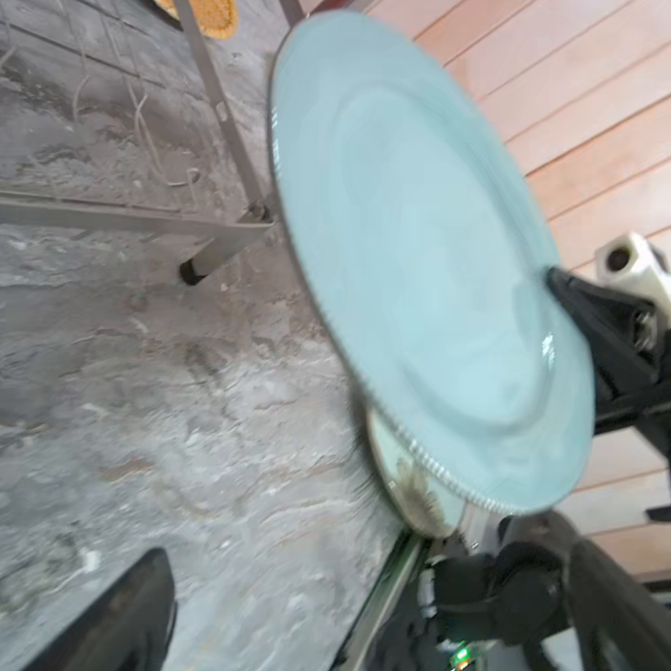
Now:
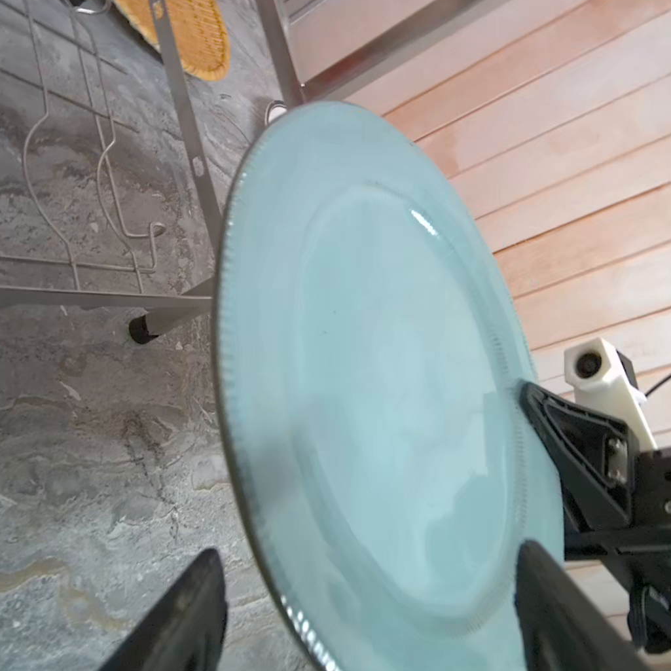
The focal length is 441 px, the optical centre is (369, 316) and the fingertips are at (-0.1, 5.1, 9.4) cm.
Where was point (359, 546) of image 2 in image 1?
[426, 386]
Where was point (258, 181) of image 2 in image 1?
[286, 80]
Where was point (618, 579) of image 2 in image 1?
[653, 442]
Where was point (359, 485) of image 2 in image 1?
[413, 348]
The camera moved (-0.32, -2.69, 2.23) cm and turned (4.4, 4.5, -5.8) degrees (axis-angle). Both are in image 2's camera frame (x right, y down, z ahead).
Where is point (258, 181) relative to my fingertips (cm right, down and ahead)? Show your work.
In image 1: (286, 80)
Lens distortion: small, but non-square pixels can throw off triangulation
Depth by eye: about 12.2 cm
Right of the camera: about -3.1 cm
Down from the camera: about -3.5 cm
From the fingertips = (right, down, depth) - fingertips = (-3.1, -3.5, 12.2) - (-0.1, 5.1, 9.4) = (-3.0, -8.6, 2.8) cm
Would closing now pinch that exact spot? no
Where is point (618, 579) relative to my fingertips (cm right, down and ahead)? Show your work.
In image 1: (653, 442)
Lens distortion: small, but non-square pixels can throw off triangulation
Depth by eye: about 26.7 cm
Right of the camera: about 15.1 cm
Down from the camera: about 14.8 cm
From the fingertips = (right, down, depth) - fingertips = (15.1, 14.8, 26.7) - (-0.1, 5.1, 9.4) = (15.2, 9.7, 17.3) cm
Would closing now pinch that exact spot? no
